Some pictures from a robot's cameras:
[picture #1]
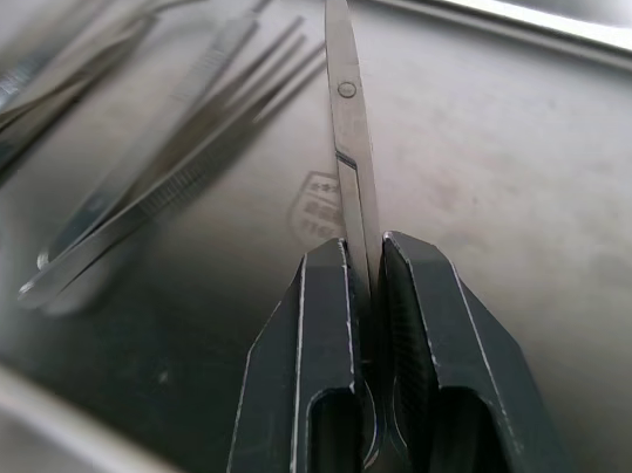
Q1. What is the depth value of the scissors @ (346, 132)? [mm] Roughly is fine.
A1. about 108mm

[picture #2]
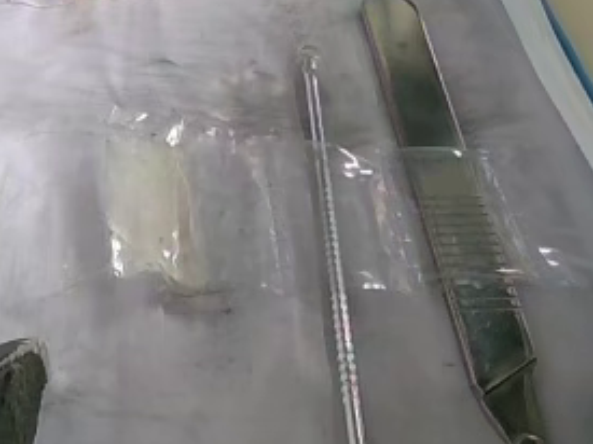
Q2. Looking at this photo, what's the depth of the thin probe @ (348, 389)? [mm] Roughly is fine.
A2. about 108mm

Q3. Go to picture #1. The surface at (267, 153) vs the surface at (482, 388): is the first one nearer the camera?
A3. no

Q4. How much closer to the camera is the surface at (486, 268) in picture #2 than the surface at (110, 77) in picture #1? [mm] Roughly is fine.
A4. 34mm

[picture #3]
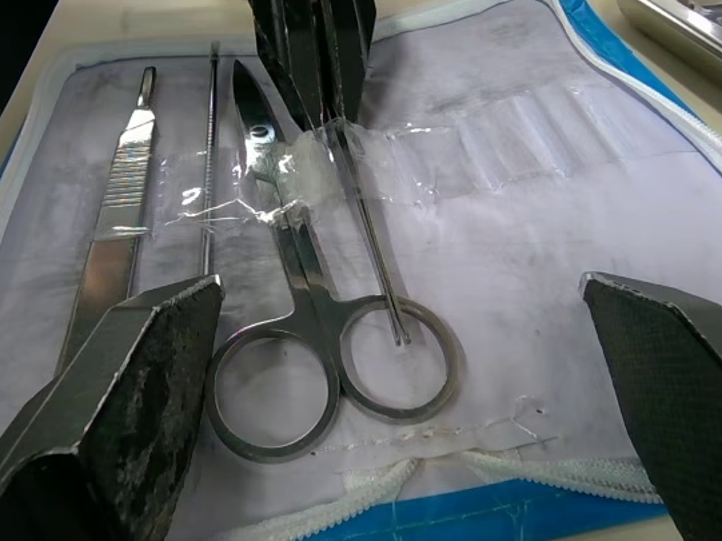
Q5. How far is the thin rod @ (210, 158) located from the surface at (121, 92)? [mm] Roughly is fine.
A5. about 45mm

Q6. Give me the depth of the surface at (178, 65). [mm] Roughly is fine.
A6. about 158mm

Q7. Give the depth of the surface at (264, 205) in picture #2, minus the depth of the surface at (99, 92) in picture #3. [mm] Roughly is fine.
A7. -21mm

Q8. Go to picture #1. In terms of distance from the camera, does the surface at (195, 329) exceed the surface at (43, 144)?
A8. no

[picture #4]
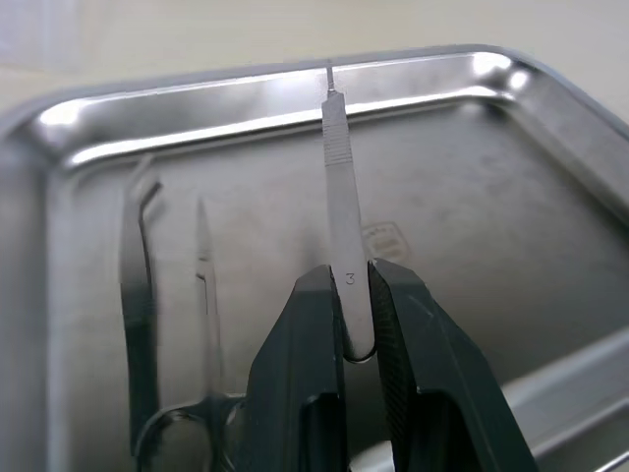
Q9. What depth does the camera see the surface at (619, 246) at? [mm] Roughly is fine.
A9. about 177mm

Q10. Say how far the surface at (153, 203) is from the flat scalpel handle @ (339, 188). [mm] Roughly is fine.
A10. about 88mm

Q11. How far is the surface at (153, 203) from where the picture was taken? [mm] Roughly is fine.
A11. about 158mm

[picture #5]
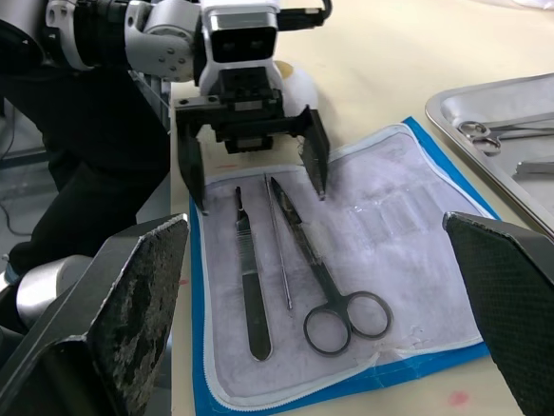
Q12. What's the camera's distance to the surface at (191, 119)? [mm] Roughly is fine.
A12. about 252mm

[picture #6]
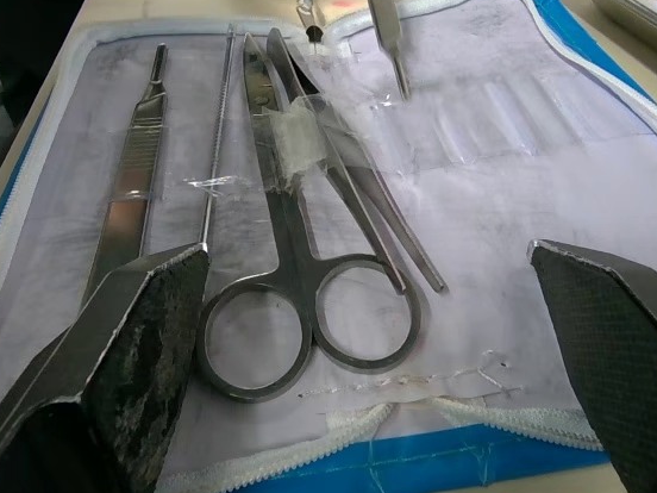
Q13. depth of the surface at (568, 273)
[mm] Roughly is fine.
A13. about 86mm

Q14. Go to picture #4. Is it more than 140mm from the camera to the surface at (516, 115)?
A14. yes

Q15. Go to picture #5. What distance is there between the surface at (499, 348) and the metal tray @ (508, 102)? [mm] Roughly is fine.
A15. about 333mm

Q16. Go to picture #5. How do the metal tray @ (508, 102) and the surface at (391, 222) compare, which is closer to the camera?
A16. the surface at (391, 222)

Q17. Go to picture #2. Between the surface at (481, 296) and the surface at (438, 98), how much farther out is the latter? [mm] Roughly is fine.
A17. about 31mm

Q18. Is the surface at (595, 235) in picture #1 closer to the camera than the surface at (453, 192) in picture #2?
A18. yes

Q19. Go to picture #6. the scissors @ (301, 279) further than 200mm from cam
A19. no

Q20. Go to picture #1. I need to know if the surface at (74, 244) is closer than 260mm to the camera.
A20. yes

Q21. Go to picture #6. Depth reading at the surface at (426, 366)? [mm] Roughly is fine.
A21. about 90mm

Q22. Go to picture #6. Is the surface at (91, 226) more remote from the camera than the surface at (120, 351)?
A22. yes

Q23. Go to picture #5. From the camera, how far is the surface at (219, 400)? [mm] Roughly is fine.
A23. about 174mm

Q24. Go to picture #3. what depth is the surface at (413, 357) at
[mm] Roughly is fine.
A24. about 99mm

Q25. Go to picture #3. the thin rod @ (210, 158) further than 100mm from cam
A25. yes

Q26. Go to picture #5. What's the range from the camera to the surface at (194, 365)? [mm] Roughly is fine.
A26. about 187mm

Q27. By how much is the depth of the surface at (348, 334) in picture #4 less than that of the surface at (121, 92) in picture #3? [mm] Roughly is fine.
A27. 67mm

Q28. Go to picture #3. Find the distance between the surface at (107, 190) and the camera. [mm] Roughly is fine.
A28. about 124mm

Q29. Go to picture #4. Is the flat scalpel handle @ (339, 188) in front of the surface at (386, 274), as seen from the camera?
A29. no

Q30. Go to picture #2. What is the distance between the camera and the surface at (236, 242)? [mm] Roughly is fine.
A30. about 123mm

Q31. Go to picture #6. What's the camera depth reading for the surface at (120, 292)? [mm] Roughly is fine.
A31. about 69mm

